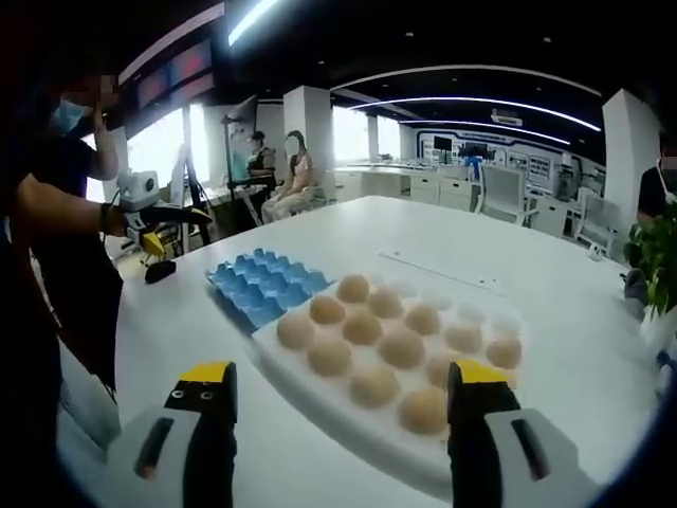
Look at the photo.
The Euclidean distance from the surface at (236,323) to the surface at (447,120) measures 7.89 metres.
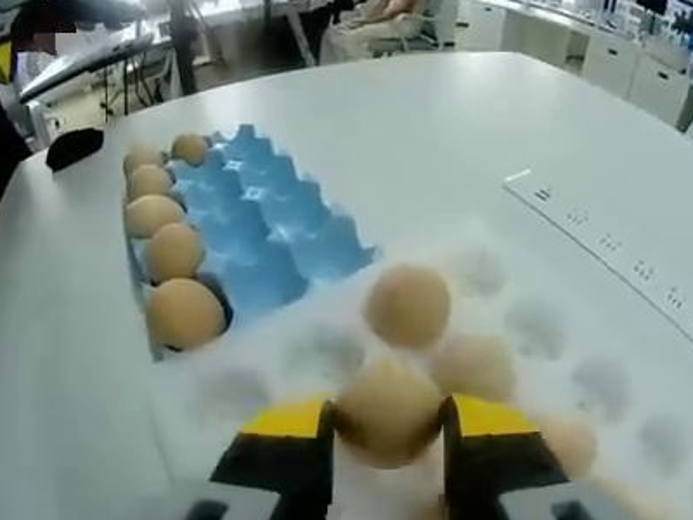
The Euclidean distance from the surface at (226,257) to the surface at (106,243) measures 0.15 metres.
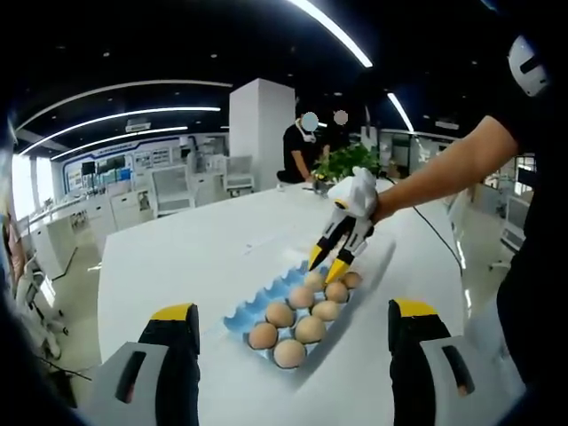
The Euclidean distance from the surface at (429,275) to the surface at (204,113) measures 6.07 metres.
